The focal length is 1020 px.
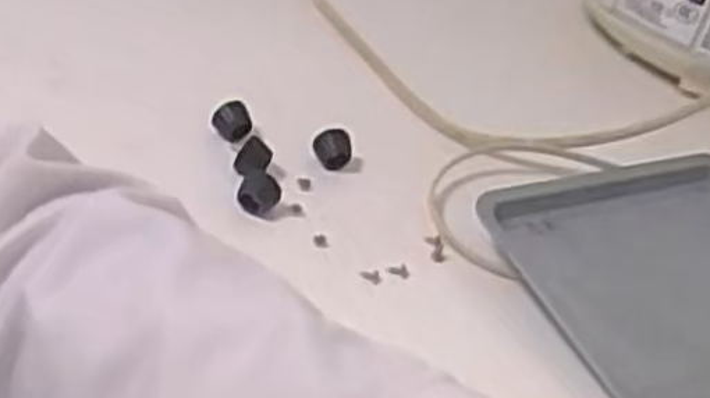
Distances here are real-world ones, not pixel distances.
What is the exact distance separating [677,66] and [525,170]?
0.163 metres

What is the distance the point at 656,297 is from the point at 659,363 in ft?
0.108

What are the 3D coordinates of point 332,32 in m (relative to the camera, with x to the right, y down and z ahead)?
(-0.014, -0.104, 0.634)

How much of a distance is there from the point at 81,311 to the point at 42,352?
1.5cm

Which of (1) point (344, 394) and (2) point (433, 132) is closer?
(1) point (344, 394)

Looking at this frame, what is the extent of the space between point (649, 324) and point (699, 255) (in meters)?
0.054

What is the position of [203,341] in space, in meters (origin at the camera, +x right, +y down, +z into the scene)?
(-0.032, 0.031, 0.217)

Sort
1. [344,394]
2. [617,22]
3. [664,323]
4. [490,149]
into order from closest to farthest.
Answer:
[344,394], [664,323], [490,149], [617,22]

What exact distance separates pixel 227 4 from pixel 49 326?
1.478 ft

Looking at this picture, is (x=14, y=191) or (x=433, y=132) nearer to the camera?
(x=14, y=191)

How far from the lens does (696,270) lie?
49.2 centimetres

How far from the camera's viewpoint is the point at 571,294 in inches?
18.35

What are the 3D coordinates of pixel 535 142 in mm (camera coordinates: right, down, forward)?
(93, -29, 537)

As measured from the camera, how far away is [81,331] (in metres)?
0.232

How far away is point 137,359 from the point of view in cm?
22.2

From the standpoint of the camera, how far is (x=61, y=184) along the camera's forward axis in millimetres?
269

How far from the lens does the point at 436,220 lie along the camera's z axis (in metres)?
0.491

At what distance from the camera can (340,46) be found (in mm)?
625

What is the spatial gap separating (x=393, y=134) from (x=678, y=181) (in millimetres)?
149

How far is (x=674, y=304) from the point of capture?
476 millimetres

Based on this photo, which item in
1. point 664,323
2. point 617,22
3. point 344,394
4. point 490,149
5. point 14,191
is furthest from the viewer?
point 617,22

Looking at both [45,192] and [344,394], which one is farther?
[45,192]

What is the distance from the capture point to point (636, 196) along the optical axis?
52.2 cm
